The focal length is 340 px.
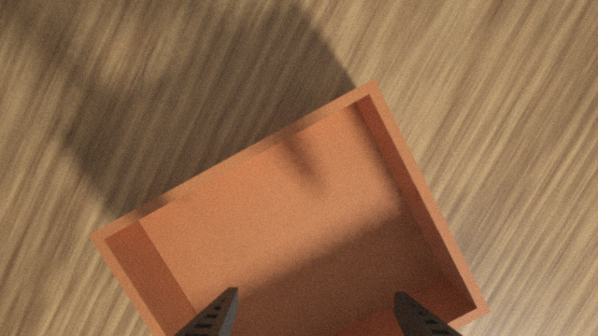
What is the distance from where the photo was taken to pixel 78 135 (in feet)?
0.540

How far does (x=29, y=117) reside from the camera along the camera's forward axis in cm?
16.3

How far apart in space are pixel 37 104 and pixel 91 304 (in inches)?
4.04

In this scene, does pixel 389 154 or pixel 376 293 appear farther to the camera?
pixel 376 293

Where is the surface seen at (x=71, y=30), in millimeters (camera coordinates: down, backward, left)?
(-64, -159, 105)

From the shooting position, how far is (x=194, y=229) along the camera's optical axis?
0.554ft

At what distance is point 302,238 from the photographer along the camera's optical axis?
171 millimetres

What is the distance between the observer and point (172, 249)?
0.557ft

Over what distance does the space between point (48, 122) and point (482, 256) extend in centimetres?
22.5

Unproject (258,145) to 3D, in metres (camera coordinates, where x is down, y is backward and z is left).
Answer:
(-0.009, -0.134, 0.016)

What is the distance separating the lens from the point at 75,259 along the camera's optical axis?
0.565ft

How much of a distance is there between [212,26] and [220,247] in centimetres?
10.6

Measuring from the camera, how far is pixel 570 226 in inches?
6.97

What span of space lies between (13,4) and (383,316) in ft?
0.748

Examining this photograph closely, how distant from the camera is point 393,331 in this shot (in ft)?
0.515
